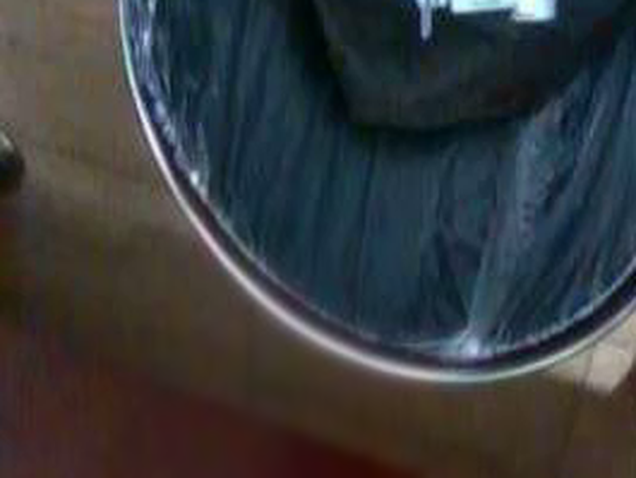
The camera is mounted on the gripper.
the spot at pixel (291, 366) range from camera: 793 mm
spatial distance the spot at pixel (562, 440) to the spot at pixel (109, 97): 470 mm
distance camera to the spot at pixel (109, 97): 719 mm
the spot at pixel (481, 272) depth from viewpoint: 415 mm
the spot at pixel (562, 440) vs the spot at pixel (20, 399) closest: the spot at pixel (20, 399)
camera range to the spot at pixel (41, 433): 523 mm
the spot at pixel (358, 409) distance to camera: 789 mm
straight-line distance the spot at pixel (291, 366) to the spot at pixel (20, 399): 301 mm
